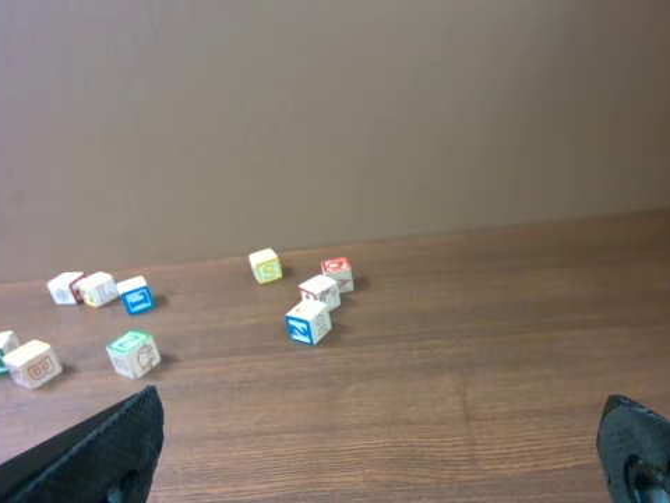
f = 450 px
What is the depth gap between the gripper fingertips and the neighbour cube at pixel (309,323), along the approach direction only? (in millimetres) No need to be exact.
approx. 289mm
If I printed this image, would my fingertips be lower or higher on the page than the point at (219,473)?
higher
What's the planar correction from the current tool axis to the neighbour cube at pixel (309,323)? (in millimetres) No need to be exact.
left 69mm; down 169mm
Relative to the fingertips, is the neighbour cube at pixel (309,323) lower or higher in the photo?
higher
